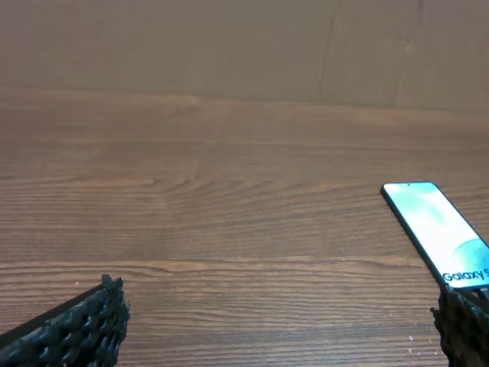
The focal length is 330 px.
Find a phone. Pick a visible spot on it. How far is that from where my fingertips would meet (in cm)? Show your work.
Where the fingertips would meet: pixel (281, 301), depth ≈ 9.5 cm
Phone: pixel (462, 260), depth ≈ 32.4 cm
Forward = object depth - fingertip depth = 32.4 - 9.5 = 22.9 cm
Right of the fingertips ≈ 17.5 cm
Down from the fingertips ≈ 4.1 cm
Straight-line distance = √(forward² + right² + down²) = √(22.9² + 17.5² + 4.1²) = 29.1 cm
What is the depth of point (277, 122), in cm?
53.7
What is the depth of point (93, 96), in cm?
54.7
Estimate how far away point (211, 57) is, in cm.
56.5
